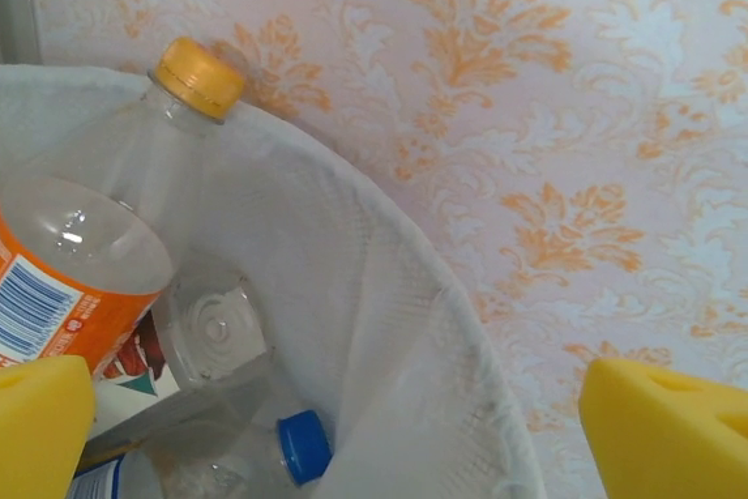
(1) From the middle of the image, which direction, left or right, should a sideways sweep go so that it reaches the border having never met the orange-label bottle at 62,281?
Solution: right
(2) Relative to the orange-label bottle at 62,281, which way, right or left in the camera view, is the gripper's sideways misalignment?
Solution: right
